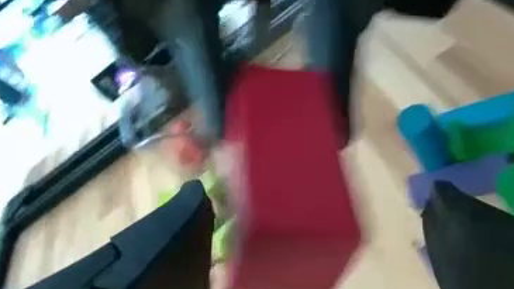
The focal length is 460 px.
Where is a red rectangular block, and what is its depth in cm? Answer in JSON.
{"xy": [296, 241], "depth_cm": 9.8}
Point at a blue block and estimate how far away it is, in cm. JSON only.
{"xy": [421, 131], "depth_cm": 32.8}
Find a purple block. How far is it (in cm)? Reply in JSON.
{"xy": [472, 176], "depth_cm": 33.3}
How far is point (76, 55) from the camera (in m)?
3.828
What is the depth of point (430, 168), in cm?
35.6
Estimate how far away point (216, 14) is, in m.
0.135
